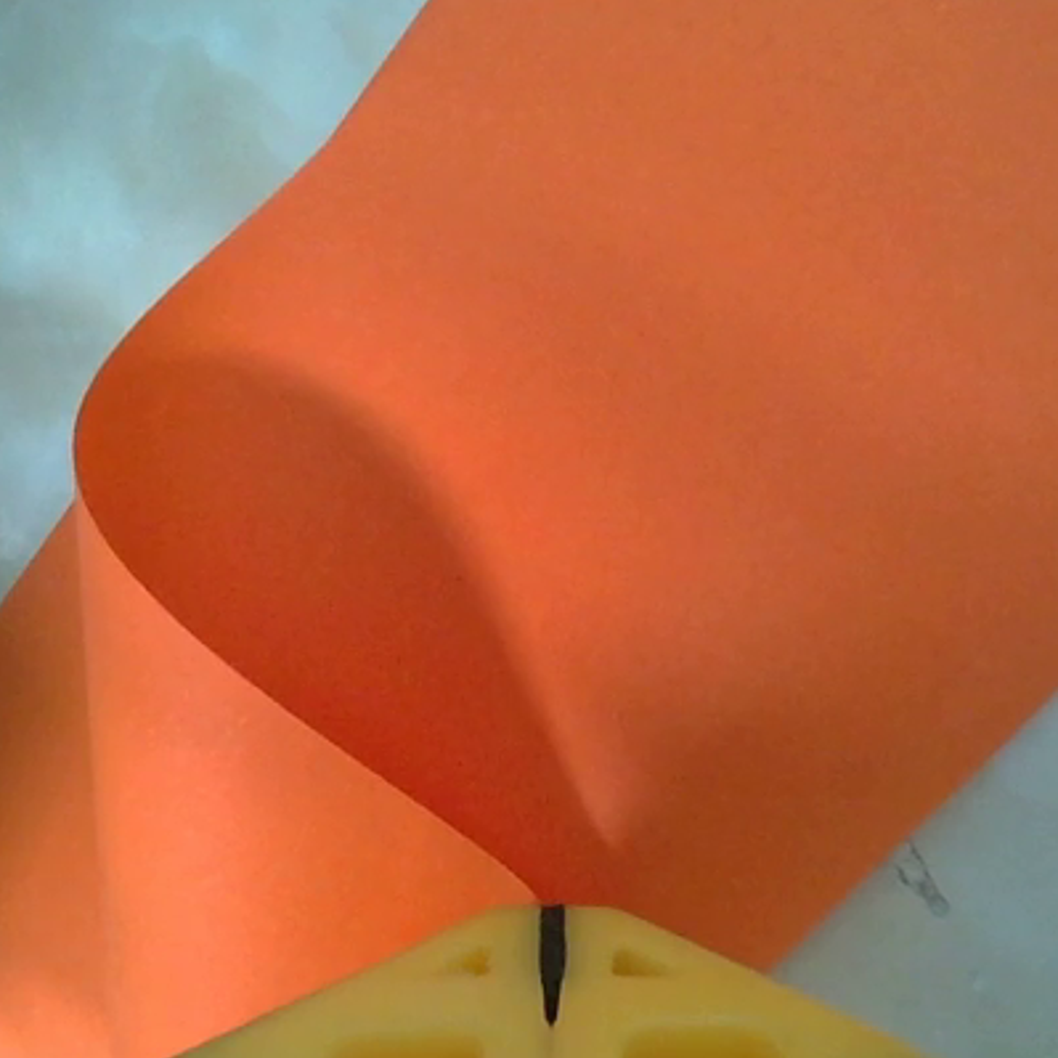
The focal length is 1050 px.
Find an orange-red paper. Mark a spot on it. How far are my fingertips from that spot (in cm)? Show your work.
Where the fingertips would meet: at (556, 964), depth ≈ 9.3 cm
Orange-red paper: at (770, 327), depth ≈ 10.1 cm
Ahead = object depth - fingertip depth = 10.1 - 9.3 = 0.8 cm
Right of the fingertips ≈ 2.1 cm
Down from the fingertips ≈ -5.9 cm
Distance = √(ahead² + right² + down²) = √(0.8² + 2.1² + (-5.9)²) = 6.3 cm
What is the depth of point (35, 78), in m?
0.13
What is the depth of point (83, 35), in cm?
12.8
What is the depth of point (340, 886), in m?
0.11
